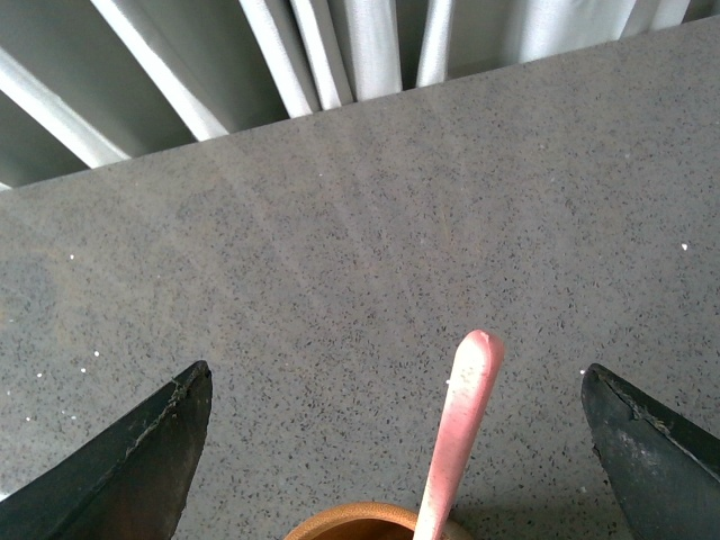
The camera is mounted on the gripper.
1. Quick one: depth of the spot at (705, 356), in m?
0.256 m
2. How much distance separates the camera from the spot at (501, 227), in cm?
32.7 cm
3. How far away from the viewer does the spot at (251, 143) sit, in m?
0.433 m
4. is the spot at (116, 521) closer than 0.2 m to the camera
yes
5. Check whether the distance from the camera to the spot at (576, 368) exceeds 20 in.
no
